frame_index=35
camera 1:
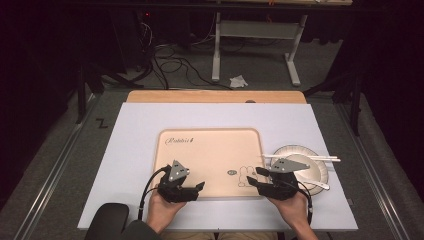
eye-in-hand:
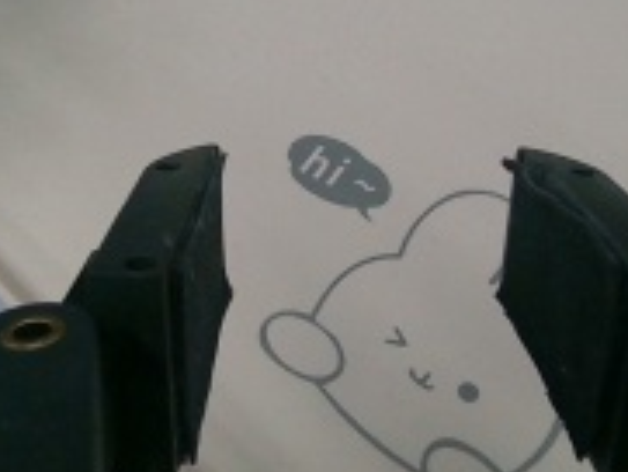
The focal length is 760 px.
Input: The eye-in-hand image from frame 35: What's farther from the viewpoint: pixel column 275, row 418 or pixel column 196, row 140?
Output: pixel column 196, row 140
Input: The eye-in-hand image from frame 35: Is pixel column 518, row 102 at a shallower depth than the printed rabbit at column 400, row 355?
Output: no
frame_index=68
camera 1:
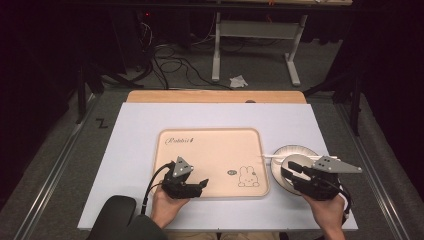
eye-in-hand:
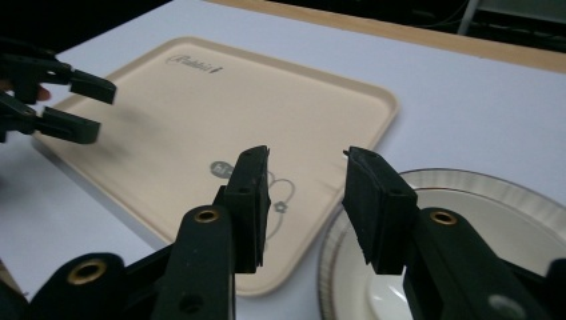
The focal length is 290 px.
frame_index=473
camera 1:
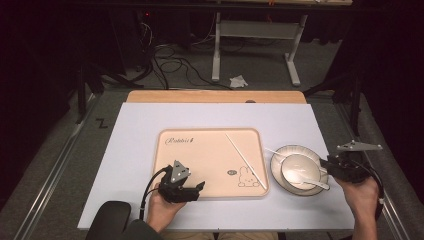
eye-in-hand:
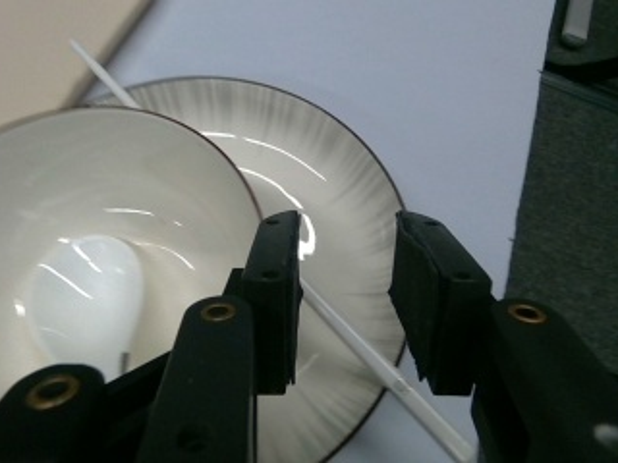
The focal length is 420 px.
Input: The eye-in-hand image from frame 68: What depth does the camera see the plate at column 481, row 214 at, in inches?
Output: 8
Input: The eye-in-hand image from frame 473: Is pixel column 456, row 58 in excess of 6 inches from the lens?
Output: yes
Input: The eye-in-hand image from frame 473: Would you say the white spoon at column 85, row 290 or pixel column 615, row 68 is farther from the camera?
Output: pixel column 615, row 68
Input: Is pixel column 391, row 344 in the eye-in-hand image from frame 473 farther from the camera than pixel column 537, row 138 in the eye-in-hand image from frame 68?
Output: no
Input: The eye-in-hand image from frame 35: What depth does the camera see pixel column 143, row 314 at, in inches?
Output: 3
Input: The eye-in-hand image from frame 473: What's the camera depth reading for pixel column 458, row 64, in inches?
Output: 10
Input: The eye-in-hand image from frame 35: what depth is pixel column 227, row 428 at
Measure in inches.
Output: 7
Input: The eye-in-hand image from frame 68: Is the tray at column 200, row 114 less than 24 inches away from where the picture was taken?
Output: yes
